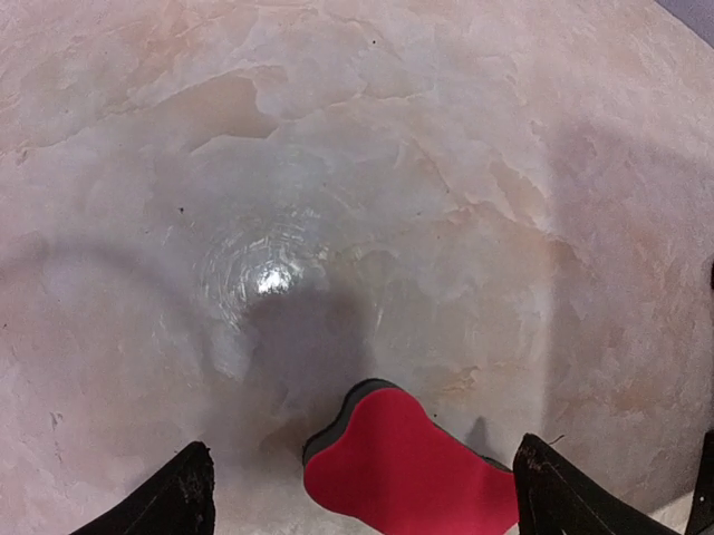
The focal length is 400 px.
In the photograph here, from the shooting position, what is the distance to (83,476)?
0.097 m

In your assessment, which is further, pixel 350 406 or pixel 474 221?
pixel 474 221

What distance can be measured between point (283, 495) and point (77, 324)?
8.6 cm

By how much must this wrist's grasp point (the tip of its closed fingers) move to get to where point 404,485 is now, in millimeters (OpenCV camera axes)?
(12, 10, 4)

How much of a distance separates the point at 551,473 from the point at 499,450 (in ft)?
0.181

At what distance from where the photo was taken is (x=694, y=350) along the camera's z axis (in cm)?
14.7

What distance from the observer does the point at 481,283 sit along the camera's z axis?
12.9 cm

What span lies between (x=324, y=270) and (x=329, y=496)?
0.219 ft

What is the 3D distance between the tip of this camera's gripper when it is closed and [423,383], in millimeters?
36

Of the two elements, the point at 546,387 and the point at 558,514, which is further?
the point at 546,387

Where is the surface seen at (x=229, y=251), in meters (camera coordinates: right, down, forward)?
(-0.039, -0.005, 0.116)

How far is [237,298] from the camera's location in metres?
0.114

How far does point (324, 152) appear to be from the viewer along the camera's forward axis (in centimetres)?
12.5

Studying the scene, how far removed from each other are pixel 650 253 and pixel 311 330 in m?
0.153

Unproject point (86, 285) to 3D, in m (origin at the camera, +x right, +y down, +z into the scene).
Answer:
(-0.087, 0.006, 0.106)

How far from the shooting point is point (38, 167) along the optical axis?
10.6 centimetres

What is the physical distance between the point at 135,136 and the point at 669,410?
0.255 meters

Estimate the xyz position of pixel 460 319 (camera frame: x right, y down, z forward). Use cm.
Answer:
(3.3, 1.7, 12.6)

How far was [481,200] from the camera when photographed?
133 millimetres

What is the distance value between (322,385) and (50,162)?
0.405 feet

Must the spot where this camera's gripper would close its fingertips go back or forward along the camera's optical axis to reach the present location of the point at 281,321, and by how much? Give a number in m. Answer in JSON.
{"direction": "forward", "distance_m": 0.022}

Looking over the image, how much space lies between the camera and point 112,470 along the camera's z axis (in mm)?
99

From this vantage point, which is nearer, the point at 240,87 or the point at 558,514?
the point at 558,514

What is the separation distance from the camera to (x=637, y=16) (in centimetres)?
17.5

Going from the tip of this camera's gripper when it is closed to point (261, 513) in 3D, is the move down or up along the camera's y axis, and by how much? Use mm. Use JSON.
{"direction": "down", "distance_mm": 27}
